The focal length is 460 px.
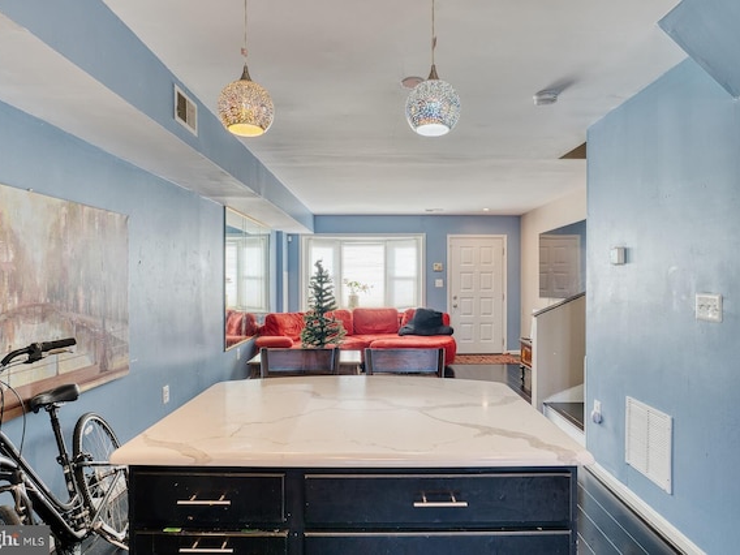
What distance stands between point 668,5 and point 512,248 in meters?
6.43

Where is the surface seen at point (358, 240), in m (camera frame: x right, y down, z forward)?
(-0.19, -0.66, 8.18)

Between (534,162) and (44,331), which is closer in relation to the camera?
(44,331)

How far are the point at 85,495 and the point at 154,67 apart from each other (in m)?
2.00

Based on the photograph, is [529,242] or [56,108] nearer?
[56,108]

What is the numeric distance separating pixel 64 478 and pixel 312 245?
6.11 metres

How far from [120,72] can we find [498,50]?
1.64 m

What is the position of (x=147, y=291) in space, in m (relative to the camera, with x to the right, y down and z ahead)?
(-1.50, 0.09, 3.12)

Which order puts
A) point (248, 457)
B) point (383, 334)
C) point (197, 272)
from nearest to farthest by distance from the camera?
1. point (248, 457)
2. point (197, 272)
3. point (383, 334)

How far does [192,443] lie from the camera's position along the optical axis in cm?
116

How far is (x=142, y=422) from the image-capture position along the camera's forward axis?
3043 millimetres

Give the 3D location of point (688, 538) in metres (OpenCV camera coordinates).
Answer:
(1.48, 1.21, 2.11)

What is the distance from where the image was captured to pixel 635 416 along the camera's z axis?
254cm

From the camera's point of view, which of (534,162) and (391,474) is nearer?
(391,474)

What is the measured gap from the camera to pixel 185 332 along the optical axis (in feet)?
12.2

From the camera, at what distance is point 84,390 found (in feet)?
7.92

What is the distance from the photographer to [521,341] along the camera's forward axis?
18.4ft

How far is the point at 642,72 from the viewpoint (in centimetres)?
232

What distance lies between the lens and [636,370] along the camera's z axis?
101 inches

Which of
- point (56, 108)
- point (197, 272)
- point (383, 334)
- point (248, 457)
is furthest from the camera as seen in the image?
point (383, 334)

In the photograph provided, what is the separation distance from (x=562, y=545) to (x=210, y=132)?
275 cm

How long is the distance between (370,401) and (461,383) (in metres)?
0.44

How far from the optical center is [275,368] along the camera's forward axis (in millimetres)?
2114
